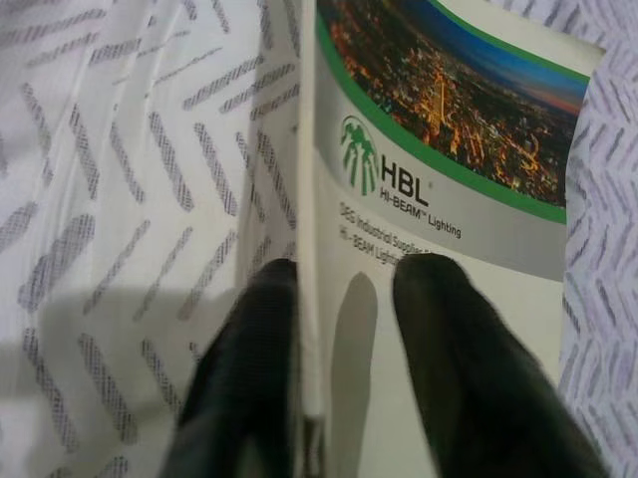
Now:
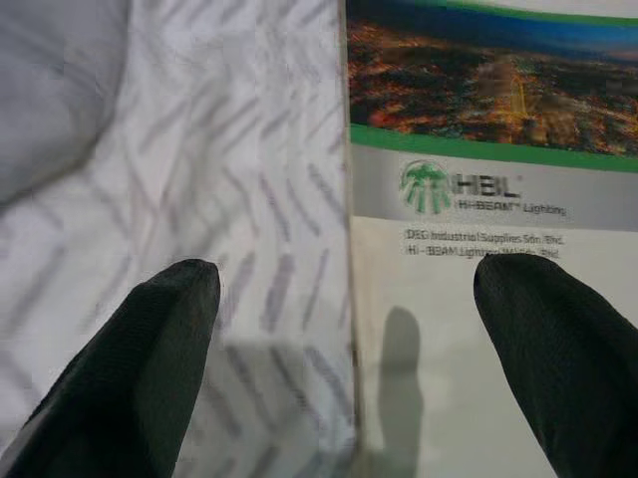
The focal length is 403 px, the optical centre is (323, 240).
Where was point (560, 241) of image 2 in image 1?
hidden
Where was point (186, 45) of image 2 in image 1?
out of view
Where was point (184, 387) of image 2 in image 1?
on the gripper
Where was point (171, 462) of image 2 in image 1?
on the gripper
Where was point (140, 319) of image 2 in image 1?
on the gripper
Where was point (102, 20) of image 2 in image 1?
out of view
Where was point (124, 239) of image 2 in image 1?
out of view
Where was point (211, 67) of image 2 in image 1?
out of view
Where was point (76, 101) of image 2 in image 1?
out of view
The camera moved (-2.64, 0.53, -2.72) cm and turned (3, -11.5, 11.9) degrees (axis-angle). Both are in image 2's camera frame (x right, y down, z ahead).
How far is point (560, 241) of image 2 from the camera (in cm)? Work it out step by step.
Same point in image 1: hidden, so can't triangulate
Depth by eye ≈ 19.2 cm
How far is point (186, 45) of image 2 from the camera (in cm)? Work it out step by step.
Same point in image 1: out of view, so can't triangulate
Depth by eye ≈ 17.0 cm
